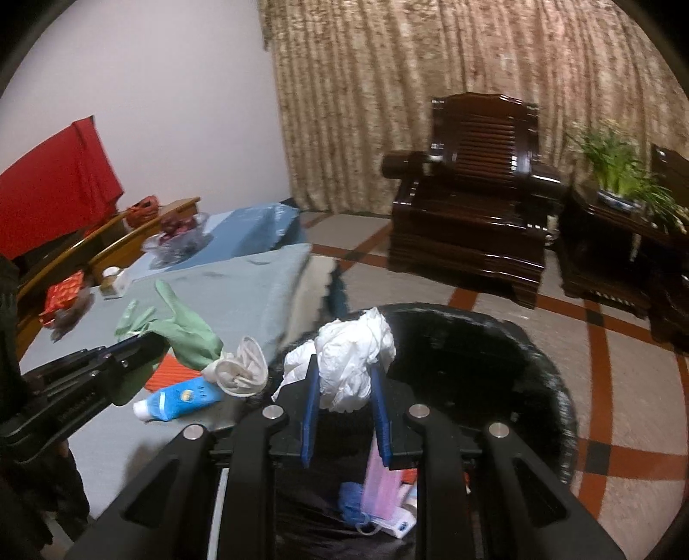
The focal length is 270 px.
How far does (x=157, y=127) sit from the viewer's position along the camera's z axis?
50.37 inches

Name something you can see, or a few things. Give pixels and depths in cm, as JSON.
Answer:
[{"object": "blue tube", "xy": [176, 400], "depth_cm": 26.9}, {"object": "pink mask", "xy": [379, 482], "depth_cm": 32.4}, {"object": "glove", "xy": [189, 331], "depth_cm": 16.5}, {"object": "crumpled white tissue", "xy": [353, 357], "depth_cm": 10.8}]

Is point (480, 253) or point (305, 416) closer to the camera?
point (305, 416)

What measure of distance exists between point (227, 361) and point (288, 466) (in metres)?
0.114

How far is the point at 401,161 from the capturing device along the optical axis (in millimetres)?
1079

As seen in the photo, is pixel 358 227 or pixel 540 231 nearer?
pixel 540 231

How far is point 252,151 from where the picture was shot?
2063 mm

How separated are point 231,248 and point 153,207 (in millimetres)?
1031

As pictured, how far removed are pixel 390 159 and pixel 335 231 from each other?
987mm

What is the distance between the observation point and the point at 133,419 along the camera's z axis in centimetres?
25.4

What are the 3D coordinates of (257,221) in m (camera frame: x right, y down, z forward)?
(-0.318, -0.262, 0.902)

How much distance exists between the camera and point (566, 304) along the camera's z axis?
0.956 meters

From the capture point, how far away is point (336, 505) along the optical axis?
12.16 inches

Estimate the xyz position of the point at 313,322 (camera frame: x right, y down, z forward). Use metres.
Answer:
(-0.053, 0.049, 0.451)

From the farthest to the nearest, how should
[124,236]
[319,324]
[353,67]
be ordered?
[353,67]
[124,236]
[319,324]

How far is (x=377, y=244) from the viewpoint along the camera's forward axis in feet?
5.716

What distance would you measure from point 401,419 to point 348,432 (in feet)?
1.142

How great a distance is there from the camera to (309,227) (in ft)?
7.243
